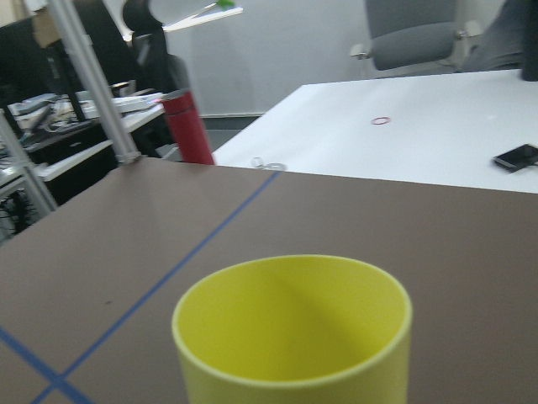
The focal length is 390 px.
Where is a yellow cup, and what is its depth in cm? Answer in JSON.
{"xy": [292, 328], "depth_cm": 15.4}
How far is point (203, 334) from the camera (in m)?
0.131
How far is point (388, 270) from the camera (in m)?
0.393
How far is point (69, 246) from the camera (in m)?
0.620
